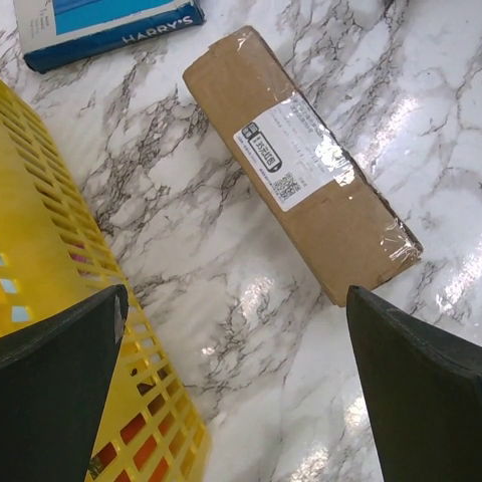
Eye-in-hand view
How deep is the blue-and-white box at (x=62, y=32) relative to the fingertips, in the gripper's pointing direction?
=> ~347 mm
Which direction, left or right, aligns the end effector with the blue-and-white box at (x=62, y=32)?
=> left
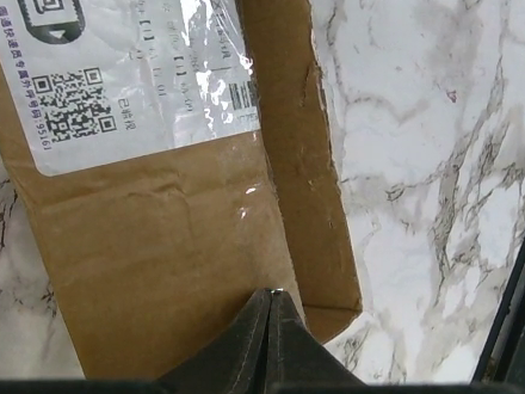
How deep is the white label at (x=118, y=44) relative to the fingertips, in the gripper's pointing direction?
=> ~33 mm
Which direction, left or right, aligns the end effector with the box at (x=159, y=231)?
=> left
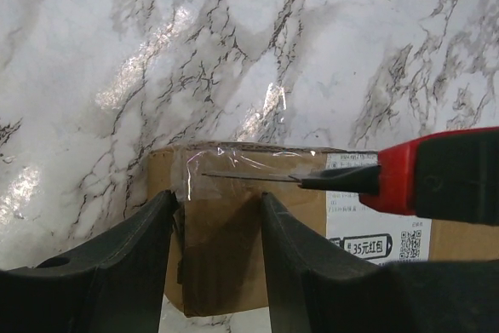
Which direction, left or right, aligns the end effector with the red-and-black utility knife at (x=441, y=175)?
=> right
